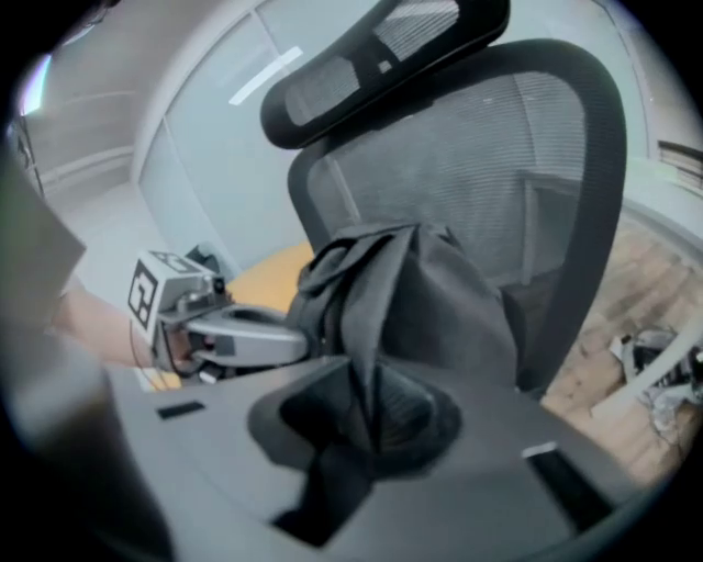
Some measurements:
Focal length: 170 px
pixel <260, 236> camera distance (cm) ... 102.4
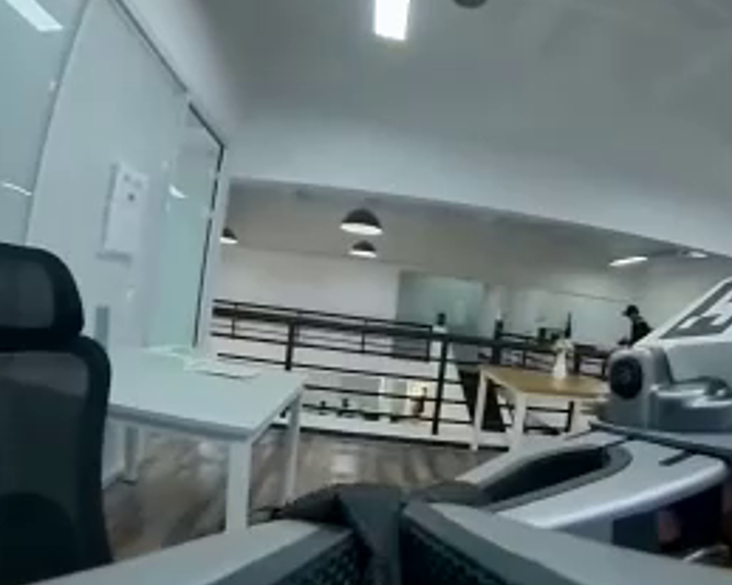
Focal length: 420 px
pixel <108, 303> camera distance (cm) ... 194.4
